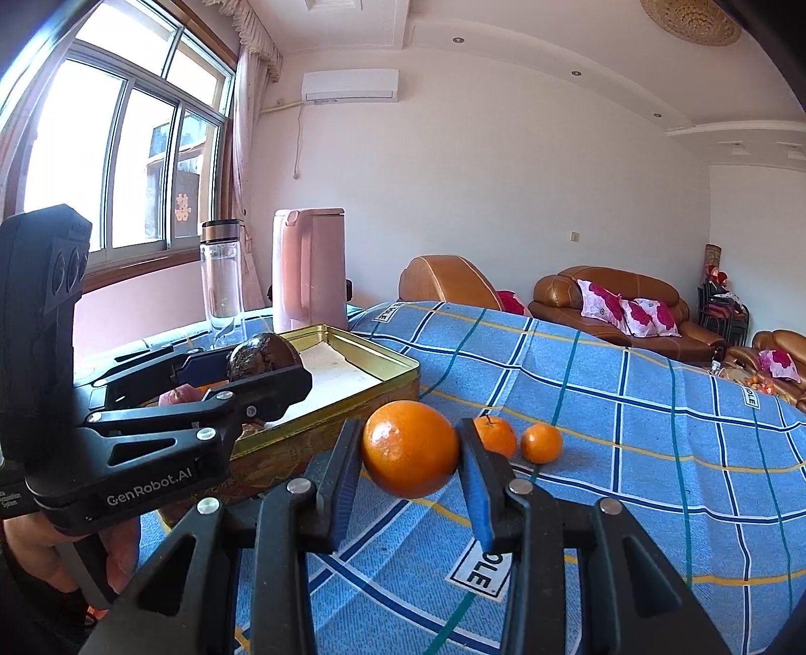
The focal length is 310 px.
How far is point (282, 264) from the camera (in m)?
0.40
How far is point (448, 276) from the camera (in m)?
1.42
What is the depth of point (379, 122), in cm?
205.8
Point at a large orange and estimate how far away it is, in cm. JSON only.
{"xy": [409, 449], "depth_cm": 9.4}
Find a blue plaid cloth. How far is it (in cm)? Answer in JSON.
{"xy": [390, 581], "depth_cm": 14.3}
